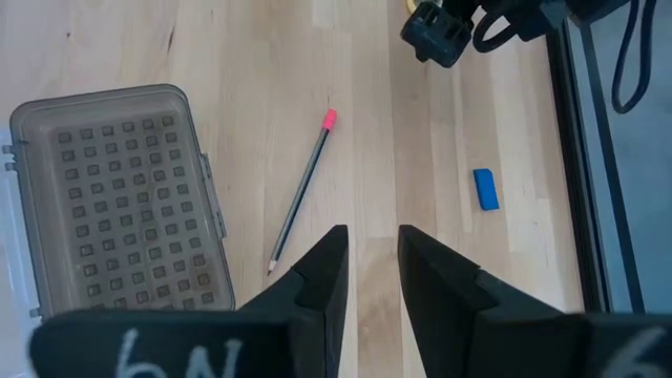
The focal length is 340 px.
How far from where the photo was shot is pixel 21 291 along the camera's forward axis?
0.256m

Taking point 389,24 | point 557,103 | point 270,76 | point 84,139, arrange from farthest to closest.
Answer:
point 557,103 → point 389,24 → point 270,76 → point 84,139

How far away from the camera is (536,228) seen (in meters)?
0.416

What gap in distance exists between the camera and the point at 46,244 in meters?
0.273

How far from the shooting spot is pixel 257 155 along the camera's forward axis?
34.2 cm

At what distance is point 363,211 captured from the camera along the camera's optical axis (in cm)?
36.1

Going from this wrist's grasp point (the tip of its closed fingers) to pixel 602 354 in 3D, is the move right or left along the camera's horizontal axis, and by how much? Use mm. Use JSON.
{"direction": "right", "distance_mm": 17}

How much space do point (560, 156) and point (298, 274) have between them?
1.592 ft

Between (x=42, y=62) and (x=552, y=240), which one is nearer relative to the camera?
(x=42, y=62)

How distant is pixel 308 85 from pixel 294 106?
0.099 feet

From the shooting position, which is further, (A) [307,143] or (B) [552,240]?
(B) [552,240]

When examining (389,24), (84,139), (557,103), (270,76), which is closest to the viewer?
(84,139)

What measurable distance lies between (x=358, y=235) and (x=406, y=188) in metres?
0.078

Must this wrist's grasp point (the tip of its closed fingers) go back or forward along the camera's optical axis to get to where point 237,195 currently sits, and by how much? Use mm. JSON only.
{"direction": "forward", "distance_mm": 221}

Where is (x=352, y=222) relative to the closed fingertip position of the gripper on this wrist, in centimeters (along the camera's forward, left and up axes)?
(24.7, -0.9, -1.6)

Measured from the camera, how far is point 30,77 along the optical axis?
11.88 inches

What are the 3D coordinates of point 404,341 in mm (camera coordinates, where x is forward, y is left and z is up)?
(348, -73, -157)

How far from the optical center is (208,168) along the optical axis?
11.82 inches

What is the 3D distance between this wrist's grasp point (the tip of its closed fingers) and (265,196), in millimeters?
241

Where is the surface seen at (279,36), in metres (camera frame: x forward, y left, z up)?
(0.374, 0.059, 0.168)

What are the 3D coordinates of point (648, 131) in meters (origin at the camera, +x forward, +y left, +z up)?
(0.490, -0.459, 0.083)

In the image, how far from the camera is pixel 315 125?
0.365 m

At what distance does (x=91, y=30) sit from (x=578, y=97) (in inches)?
22.34

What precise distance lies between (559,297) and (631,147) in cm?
24.5

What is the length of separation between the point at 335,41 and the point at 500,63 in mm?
228

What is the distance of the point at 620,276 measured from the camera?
1.352 feet
